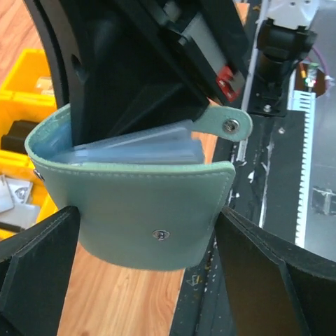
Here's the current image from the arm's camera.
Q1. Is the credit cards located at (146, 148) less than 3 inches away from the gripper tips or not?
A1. Yep.

